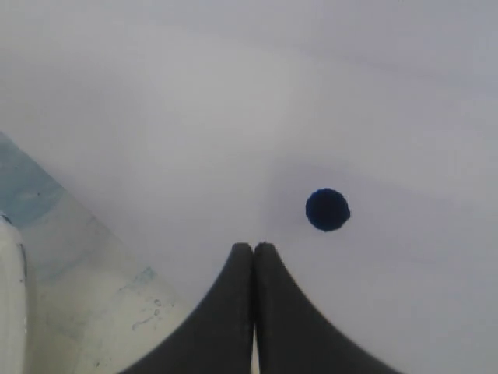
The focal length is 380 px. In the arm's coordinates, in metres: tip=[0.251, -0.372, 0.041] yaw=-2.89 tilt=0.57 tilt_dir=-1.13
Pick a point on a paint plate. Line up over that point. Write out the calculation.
Paint plate: at (12, 260)
Going straight down, the gripper lands at: (259, 267)
Gap right in the image: about -0.079 m
Gap up in the image: about 0.004 m
Image right, in the arm's axes = (cos(yaw), sin(yaw)) = (cos(-2.89), sin(-2.89)) = (-0.969, -0.249)
Image up, in the arm's axes = (-sin(yaw), cos(yaw)) = (0.249, -0.969)
Move = gap right * image right + gap up * image up = -0.079 * (-0.969, -0.249) + 0.004 * (0.249, -0.969) = (0.078, 0.016) m
Target = tip + move = (0.251, -0.372) + (0.078, 0.016) = (0.329, -0.356) m
Length of the move = sqrt(0.078^2 + 0.016^2) = 0.080 m
Lined up before moving (within 0.02 m)? 0.080 >= 0.02, so no
